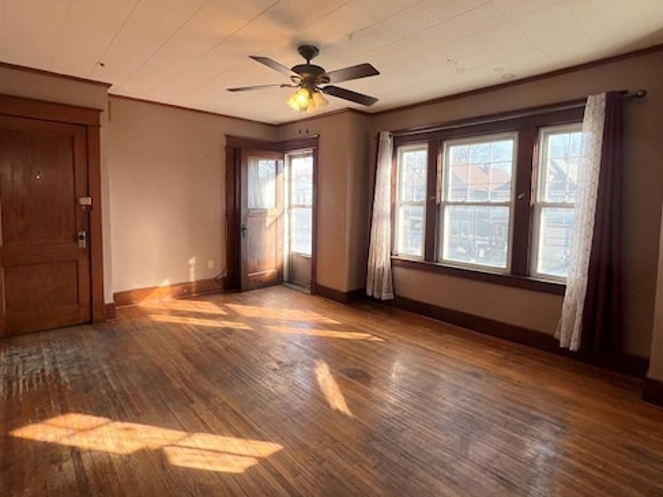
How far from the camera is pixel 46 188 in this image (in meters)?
3.72

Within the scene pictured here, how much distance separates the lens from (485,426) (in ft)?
7.99

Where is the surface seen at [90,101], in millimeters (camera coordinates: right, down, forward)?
(-2536, -1561, 3856)

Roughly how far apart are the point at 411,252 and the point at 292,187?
2.40 metres

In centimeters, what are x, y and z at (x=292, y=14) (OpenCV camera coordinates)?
(-25, -151, 230)

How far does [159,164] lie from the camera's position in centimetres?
479

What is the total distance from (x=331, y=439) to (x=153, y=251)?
3.66 m

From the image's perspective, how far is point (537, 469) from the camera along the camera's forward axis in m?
2.07

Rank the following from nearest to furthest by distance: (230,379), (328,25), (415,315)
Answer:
1. (328,25)
2. (230,379)
3. (415,315)

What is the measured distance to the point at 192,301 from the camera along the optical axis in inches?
199

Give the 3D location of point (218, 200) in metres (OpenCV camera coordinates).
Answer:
(-1.64, -0.71, 5.40)

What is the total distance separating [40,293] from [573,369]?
5.09 metres

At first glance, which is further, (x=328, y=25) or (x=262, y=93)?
(x=262, y=93)

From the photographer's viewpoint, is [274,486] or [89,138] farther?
[89,138]

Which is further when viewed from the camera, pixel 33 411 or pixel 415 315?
pixel 415 315

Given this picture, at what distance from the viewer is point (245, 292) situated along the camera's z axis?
18.4 feet

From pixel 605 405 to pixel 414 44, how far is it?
2985mm

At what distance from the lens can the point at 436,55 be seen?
2959 millimetres

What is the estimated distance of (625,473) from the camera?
6.71 ft

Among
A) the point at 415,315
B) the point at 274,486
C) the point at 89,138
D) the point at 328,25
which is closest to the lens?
the point at 274,486

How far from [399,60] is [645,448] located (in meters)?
3.16

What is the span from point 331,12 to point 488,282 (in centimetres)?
302

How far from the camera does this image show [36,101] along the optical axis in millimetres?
3534
